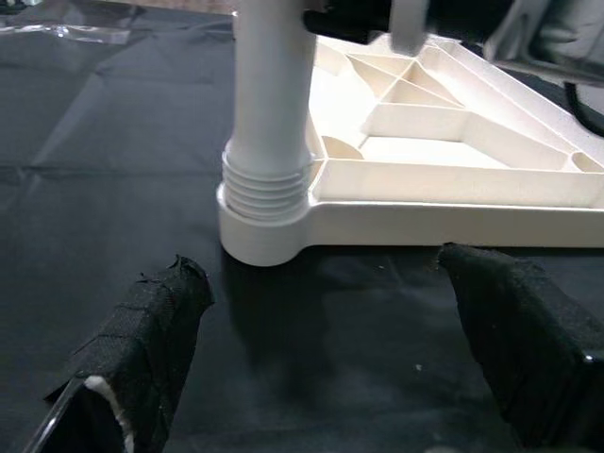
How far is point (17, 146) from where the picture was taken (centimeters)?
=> Approximately 30.3 cm
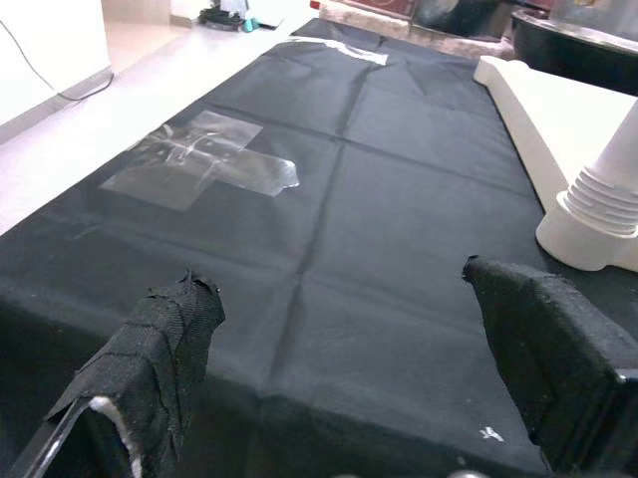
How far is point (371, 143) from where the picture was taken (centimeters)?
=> Approximately 38.6 cm
